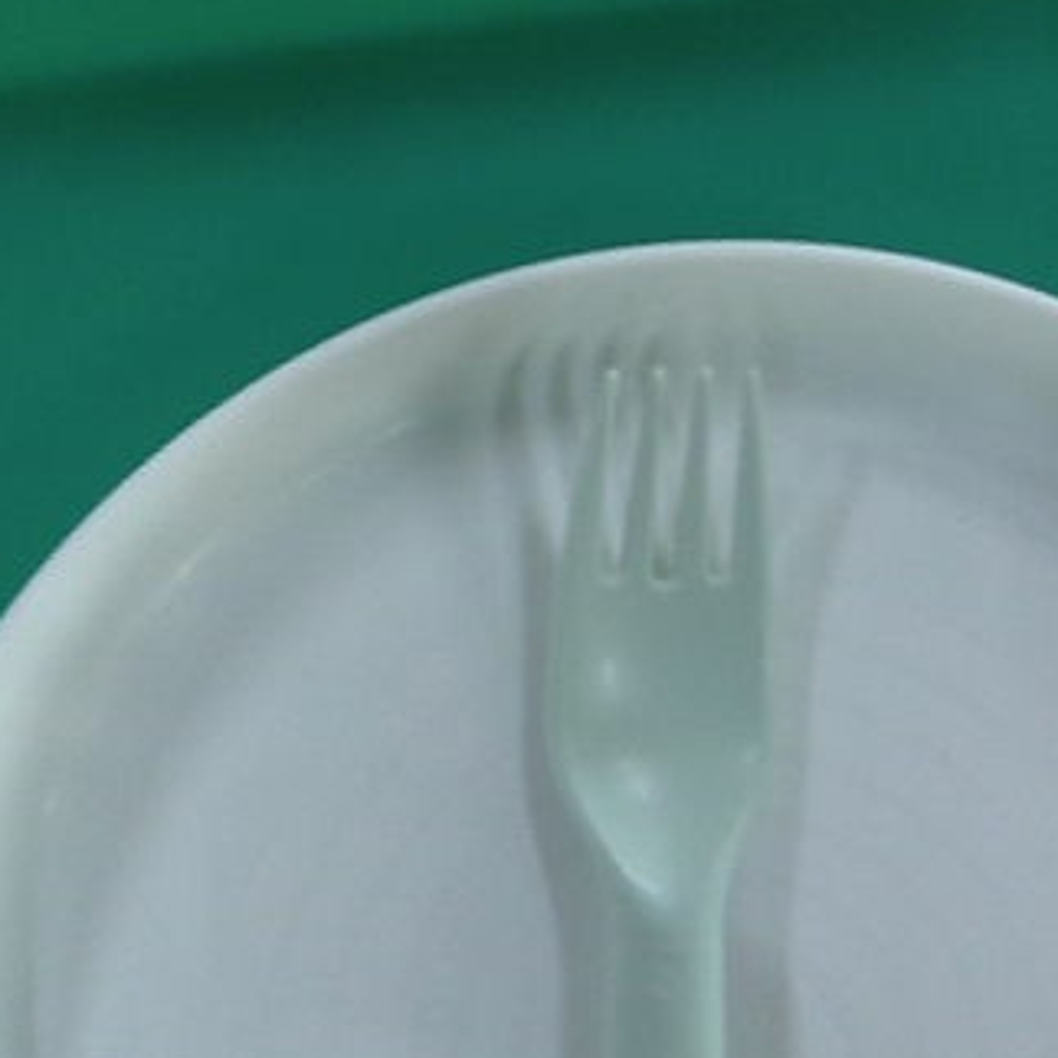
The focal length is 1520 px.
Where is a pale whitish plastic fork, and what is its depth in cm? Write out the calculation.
Pixel: (653, 692)
Endpoints: (555, 776), (758, 776)
Size in the image = 758 - 555 = 203 px
Real size: about 2.3 cm
Depth = focal length * real size / size in the image = 1520 * 2.3 / 203 = 17.2 cm
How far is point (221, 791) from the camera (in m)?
0.17
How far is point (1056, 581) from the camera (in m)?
0.17
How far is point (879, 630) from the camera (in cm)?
17.3
